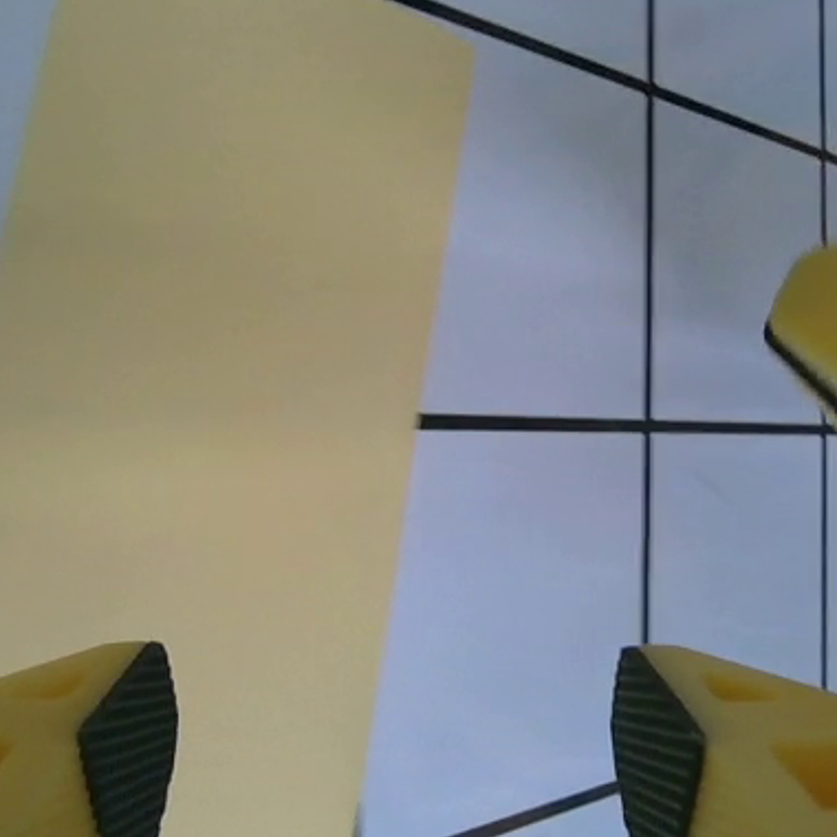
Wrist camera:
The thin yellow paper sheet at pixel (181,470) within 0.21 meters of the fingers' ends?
Yes
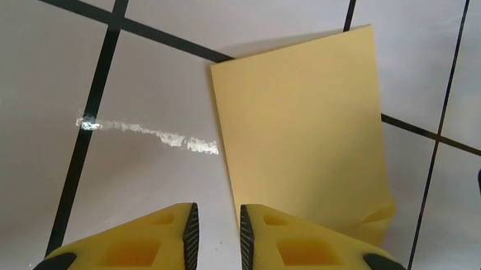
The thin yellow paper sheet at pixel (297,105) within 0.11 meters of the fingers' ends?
Yes
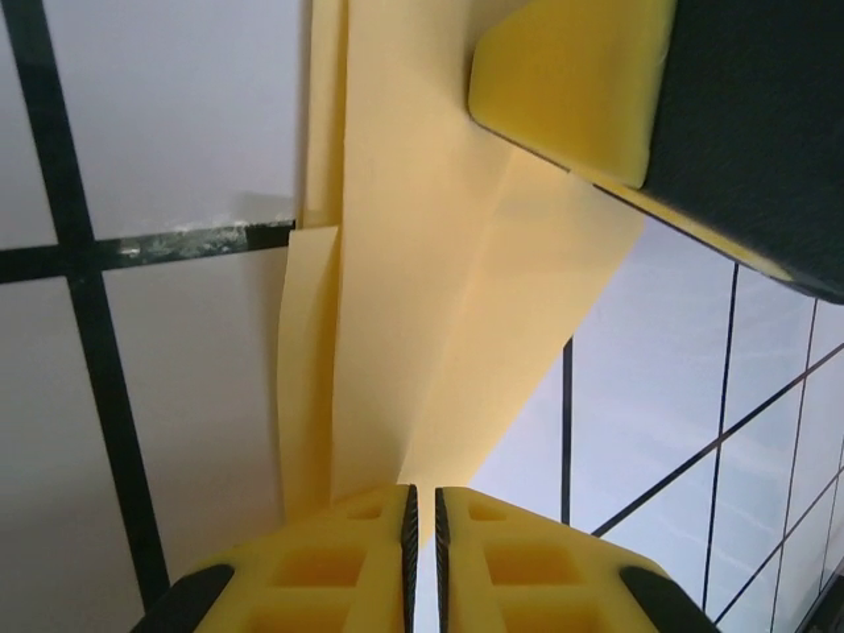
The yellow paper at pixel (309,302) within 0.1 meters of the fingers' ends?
Yes
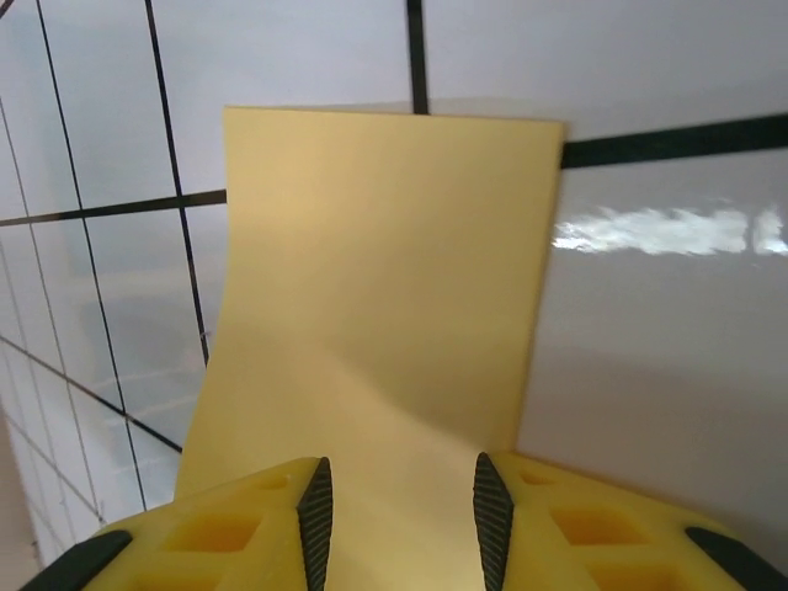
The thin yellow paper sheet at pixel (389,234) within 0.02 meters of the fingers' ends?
No
